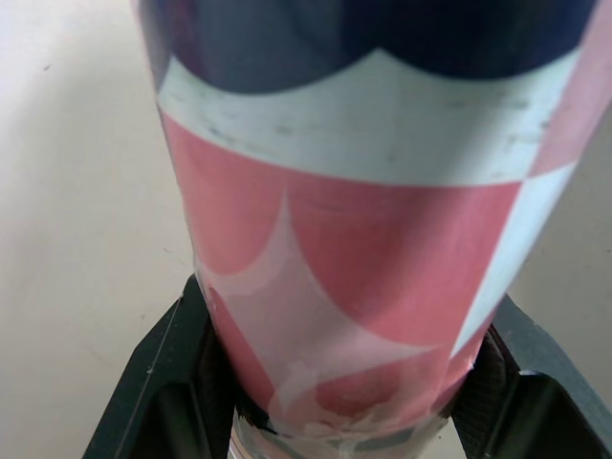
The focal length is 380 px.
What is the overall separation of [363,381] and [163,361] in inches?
1.27

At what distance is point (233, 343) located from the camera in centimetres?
6.1

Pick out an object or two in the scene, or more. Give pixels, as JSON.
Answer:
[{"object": "tube", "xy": [363, 240]}]

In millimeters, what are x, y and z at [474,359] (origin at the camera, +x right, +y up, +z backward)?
(29, -23, -66)

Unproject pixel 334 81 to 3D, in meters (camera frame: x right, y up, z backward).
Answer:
(0.003, 0.016, -0.041)

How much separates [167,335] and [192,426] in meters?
0.01

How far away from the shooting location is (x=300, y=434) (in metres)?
0.06

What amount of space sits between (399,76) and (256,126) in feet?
0.06

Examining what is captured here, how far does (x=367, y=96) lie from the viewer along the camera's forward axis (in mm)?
41

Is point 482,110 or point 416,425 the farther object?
point 416,425

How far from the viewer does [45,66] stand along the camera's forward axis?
182 mm

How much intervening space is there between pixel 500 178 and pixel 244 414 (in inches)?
2.34

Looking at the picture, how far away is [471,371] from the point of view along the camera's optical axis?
6.7 centimetres

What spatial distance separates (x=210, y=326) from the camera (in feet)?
0.21

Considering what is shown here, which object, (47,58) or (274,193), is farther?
(47,58)

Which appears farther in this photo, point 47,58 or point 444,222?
point 47,58

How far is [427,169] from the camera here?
4.5cm

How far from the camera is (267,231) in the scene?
0.05 meters
